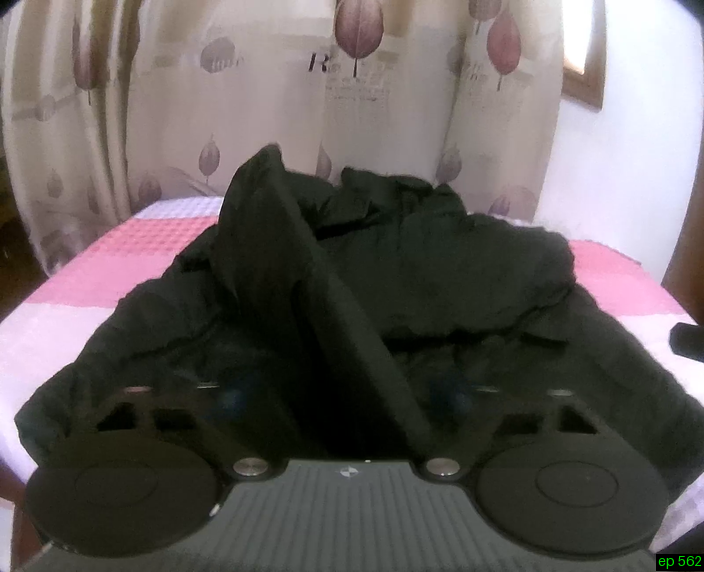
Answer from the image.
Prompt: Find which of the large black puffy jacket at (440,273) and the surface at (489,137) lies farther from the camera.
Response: the surface at (489,137)

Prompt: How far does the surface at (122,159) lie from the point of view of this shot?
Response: 54.5 cm

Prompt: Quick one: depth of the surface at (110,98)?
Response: 45.5 cm

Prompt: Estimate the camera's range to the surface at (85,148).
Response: 51.1 cm

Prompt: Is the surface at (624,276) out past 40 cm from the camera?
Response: yes

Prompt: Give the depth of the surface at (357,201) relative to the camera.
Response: 49.6 cm

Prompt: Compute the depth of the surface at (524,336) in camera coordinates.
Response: 30.8 cm

